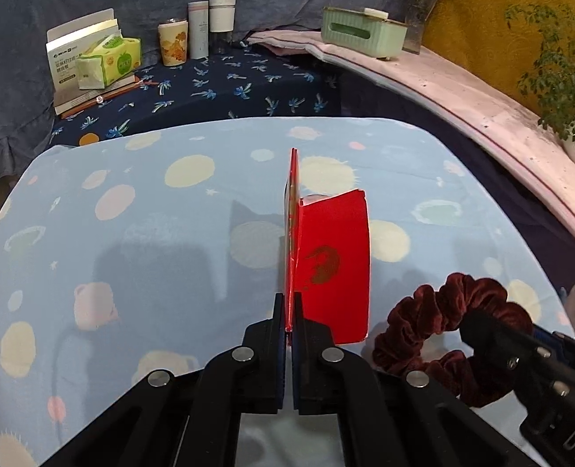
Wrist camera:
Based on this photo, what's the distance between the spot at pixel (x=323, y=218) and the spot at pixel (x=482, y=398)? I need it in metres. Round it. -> 0.13 m
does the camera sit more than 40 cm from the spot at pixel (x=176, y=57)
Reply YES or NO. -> YES
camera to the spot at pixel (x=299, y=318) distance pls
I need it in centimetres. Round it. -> 10 cm
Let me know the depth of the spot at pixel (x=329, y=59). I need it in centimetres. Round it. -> 55 cm
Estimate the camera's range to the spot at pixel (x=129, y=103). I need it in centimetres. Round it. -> 44 cm
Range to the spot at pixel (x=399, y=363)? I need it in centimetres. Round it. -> 13 cm
